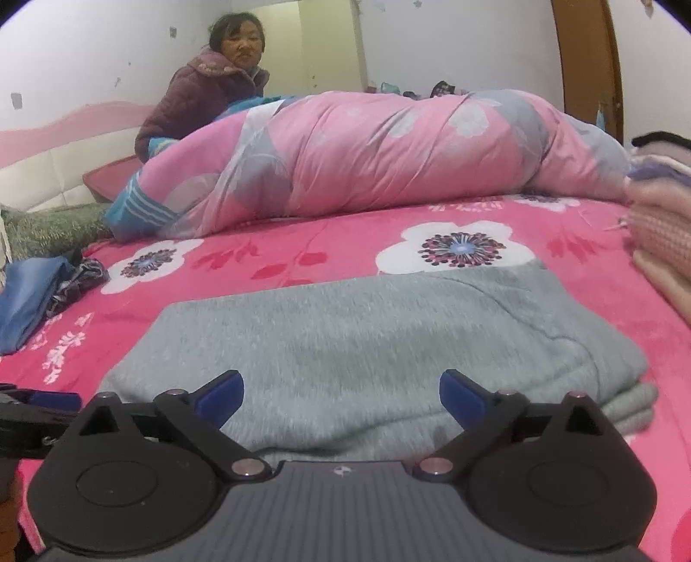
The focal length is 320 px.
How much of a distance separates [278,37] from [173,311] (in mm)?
2158

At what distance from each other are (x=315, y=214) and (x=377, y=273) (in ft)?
0.94

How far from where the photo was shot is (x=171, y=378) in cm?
25.6

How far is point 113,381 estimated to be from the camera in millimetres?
235

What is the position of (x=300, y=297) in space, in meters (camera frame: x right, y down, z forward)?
(-0.046, -0.001, 0.348)

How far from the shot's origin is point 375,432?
173mm

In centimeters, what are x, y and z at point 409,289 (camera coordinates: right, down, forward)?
(6.6, -0.9, 31.7)

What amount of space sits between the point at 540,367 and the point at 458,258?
274 mm

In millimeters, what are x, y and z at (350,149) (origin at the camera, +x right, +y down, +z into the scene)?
(14, -287, 574)

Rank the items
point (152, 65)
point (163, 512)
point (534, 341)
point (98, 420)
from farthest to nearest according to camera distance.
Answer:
point (152, 65)
point (534, 341)
point (98, 420)
point (163, 512)

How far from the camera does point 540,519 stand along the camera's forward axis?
0.04 m

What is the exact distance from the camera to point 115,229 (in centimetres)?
70.7

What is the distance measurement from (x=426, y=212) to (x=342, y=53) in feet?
5.81

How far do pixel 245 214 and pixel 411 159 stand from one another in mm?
366

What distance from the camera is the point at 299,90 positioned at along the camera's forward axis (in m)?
1.79

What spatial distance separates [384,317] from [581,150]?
790mm

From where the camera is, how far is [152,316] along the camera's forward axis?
0.39 meters

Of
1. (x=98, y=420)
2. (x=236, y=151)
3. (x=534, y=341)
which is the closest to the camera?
(x=98, y=420)

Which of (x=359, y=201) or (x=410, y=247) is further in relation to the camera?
(x=359, y=201)

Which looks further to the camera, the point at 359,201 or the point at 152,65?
the point at 152,65

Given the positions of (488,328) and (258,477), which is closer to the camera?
(258,477)

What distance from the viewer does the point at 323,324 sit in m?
0.30

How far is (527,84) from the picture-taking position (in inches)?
71.14
